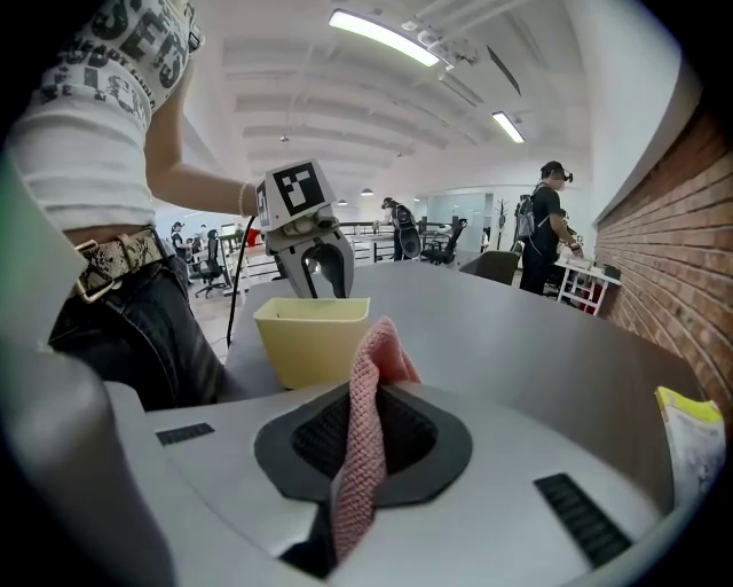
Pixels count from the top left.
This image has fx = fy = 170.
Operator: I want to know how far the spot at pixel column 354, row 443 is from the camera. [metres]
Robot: 0.075 m
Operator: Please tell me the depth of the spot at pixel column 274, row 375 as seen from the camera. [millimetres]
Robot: 208 mm
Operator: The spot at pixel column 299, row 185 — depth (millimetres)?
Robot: 171 mm
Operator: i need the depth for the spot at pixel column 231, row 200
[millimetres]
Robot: 216 mm
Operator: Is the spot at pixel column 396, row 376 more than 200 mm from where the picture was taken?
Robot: no
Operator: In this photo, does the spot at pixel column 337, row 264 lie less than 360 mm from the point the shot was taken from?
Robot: yes
